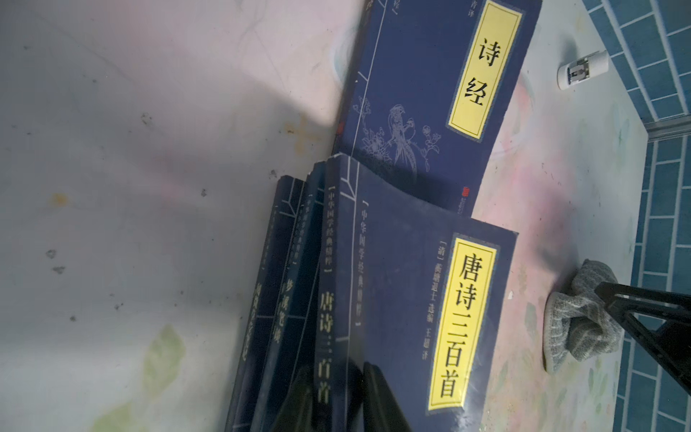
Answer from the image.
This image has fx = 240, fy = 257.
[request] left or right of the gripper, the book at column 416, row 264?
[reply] Going by the photo, right.
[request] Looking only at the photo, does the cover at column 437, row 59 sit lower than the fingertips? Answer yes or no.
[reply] No.
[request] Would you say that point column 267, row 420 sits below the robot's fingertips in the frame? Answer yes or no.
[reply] Yes.
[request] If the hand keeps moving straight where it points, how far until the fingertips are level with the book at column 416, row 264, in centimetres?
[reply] I'd say 3.7 centimetres.
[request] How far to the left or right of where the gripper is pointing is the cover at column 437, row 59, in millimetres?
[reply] About 74 millimetres to the right.
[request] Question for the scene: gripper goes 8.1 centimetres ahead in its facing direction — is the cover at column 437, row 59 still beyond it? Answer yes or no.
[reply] Yes.
